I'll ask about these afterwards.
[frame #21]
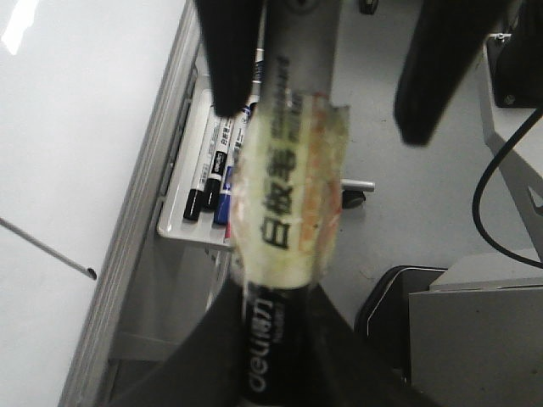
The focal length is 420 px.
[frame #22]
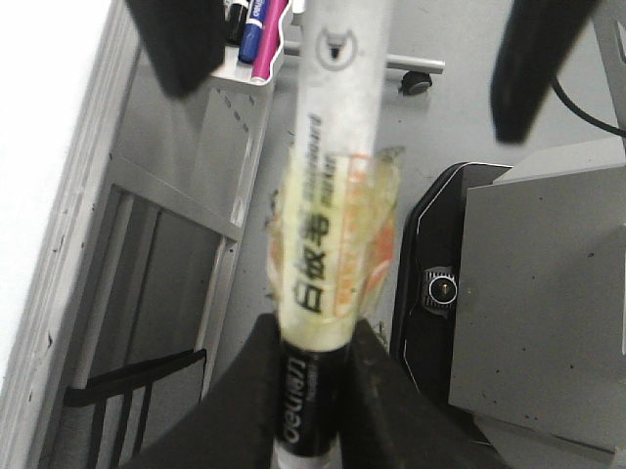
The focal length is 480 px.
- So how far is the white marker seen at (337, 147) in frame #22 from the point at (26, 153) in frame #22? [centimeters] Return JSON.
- {"value_cm": 19.8}
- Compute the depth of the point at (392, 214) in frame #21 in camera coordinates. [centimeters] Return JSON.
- {"value_cm": 113.8}
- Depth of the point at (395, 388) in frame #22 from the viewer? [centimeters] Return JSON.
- {"value_cm": 8.2}
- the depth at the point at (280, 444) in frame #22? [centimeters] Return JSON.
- {"value_cm": 9.8}
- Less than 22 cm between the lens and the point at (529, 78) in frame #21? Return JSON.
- {"value": false}
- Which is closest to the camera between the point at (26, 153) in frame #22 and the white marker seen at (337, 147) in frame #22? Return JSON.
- {"value": "white marker seen at (337, 147) in frame #22"}
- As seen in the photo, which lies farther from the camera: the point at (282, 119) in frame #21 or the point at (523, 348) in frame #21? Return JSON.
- {"value": "point at (523, 348) in frame #21"}
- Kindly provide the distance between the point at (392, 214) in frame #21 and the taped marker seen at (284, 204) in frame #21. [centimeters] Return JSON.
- {"value_cm": 110.3}
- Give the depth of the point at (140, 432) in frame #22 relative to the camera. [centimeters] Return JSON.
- {"value_cm": 43.3}
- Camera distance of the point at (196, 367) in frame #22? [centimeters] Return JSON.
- {"value_cm": 57.5}
